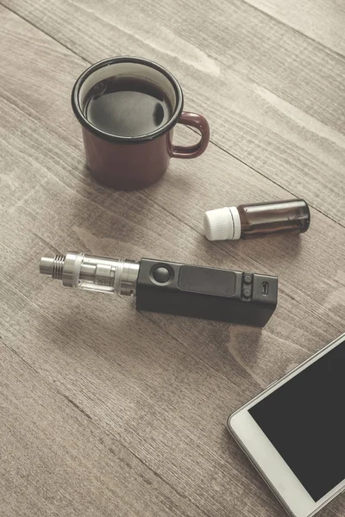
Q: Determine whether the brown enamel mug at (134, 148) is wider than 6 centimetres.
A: yes
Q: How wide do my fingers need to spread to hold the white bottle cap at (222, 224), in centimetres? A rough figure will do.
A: ~2 centimetres
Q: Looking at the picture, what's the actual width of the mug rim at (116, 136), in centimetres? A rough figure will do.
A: ~7 centimetres
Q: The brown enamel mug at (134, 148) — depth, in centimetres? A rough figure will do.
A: ~54 centimetres
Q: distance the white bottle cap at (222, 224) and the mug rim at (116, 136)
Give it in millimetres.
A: ~97 millimetres
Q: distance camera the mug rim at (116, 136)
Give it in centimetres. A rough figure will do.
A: ~53 centimetres
